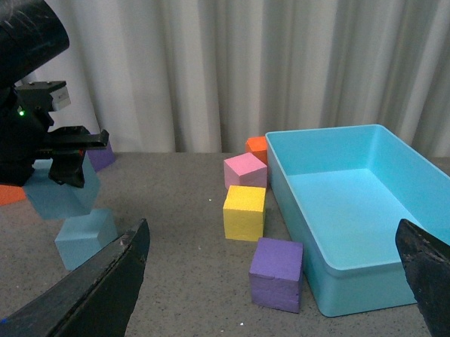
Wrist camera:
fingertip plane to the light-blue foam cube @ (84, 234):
21.4 cm.
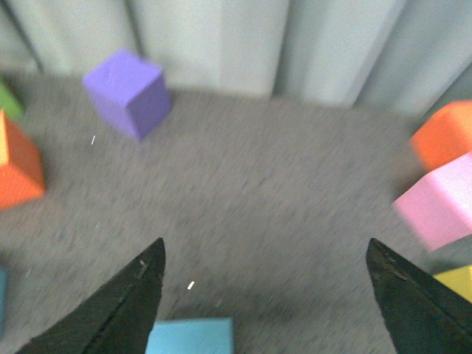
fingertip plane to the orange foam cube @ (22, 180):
15.8 cm.
